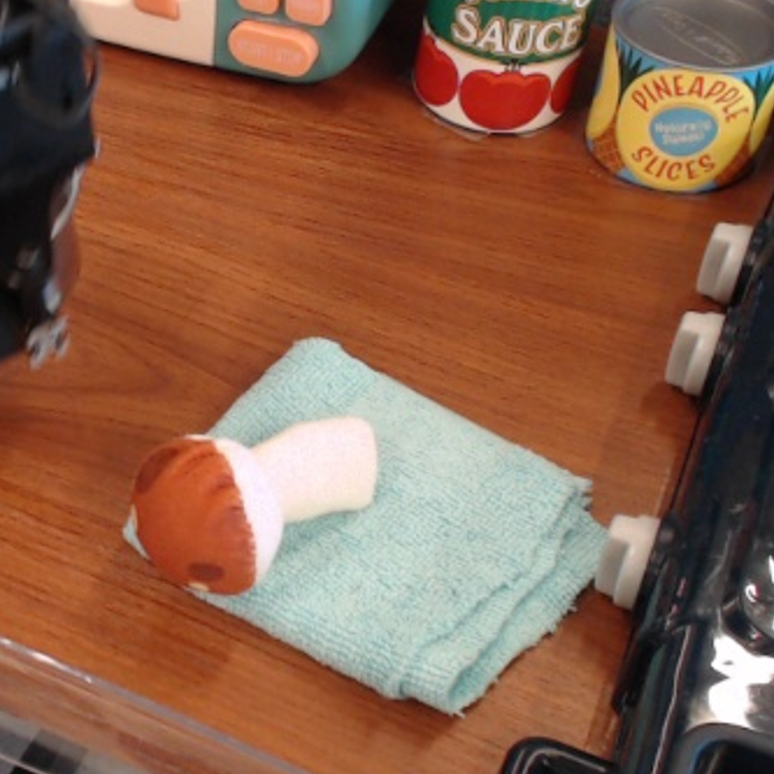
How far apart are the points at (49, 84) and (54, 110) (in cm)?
0.8
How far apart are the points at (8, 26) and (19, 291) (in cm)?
6.8
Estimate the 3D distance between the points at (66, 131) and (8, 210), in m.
0.027
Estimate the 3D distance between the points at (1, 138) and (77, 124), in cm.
2.2
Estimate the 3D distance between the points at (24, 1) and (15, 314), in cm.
8.0
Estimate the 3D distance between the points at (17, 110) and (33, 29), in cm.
2.2
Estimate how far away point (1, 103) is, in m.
0.356
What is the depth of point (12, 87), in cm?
35.5
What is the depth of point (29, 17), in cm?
34.6
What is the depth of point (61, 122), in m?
0.369
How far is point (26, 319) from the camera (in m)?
0.363
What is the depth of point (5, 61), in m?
0.349
